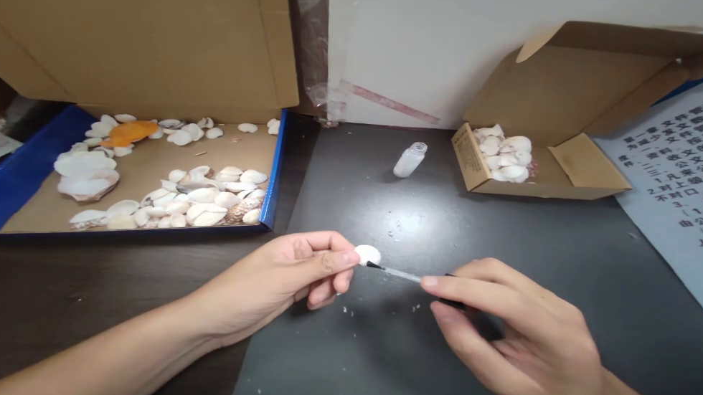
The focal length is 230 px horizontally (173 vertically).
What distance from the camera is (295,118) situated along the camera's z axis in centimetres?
32.7

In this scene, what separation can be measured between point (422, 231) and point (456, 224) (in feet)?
0.14

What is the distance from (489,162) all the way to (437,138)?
10.8 centimetres

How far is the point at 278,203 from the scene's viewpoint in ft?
0.86

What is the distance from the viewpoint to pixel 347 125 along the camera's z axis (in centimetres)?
33.3

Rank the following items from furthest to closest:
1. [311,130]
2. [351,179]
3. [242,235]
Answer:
[311,130], [351,179], [242,235]

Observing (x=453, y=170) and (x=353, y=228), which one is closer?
(x=353, y=228)

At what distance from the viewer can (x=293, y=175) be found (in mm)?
279

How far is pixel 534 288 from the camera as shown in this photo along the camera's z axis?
0.14 m

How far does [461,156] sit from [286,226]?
0.26 metres

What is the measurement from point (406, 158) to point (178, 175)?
10.09 inches

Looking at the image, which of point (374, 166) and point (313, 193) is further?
point (374, 166)

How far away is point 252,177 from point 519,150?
0.990 feet

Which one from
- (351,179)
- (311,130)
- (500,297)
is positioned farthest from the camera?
(311,130)

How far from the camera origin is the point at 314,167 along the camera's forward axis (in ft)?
0.95

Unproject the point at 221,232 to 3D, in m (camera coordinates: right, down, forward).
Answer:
(-0.137, 0.048, 0.247)

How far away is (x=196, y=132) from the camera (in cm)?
28.6

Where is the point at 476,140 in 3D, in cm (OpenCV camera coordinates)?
(16.2, -9.7, 28.1)

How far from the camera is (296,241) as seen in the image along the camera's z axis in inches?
7.46

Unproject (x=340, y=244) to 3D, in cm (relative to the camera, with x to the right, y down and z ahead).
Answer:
(-0.9, 5.0, 19.6)

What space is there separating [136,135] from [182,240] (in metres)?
0.20

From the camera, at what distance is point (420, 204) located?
0.28 meters

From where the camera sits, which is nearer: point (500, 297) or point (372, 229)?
point (500, 297)
